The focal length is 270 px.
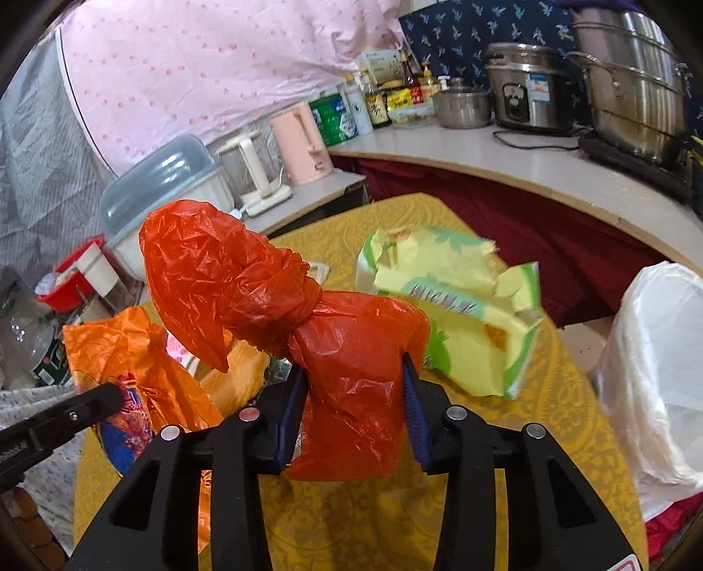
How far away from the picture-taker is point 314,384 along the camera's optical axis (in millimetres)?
102

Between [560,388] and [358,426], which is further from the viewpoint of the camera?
[560,388]

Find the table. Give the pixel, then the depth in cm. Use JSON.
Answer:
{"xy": [567, 395], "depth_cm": 14.5}

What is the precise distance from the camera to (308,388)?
10.4 centimetres

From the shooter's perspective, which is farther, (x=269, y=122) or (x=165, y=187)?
(x=269, y=122)

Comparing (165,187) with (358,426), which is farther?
(165,187)

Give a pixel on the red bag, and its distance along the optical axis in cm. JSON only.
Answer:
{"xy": [347, 352], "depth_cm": 10.0}

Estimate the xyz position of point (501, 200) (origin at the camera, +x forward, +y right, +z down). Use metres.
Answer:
(0.483, 0.308, -0.197)

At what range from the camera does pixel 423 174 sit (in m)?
0.58

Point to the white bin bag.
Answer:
(659, 374)

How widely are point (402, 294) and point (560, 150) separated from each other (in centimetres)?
54.5

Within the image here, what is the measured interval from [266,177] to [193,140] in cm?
26.1

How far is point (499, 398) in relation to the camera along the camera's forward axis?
0.551ft

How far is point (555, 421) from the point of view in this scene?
0.14 m

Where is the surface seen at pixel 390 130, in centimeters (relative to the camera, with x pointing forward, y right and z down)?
(80.9, 12.9, -56.8)

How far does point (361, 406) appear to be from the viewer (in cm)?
9.9

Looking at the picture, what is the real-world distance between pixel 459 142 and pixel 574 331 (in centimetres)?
48.4

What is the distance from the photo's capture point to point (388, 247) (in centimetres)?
21.5

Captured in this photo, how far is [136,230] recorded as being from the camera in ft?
1.70

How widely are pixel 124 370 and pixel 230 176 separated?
707 mm
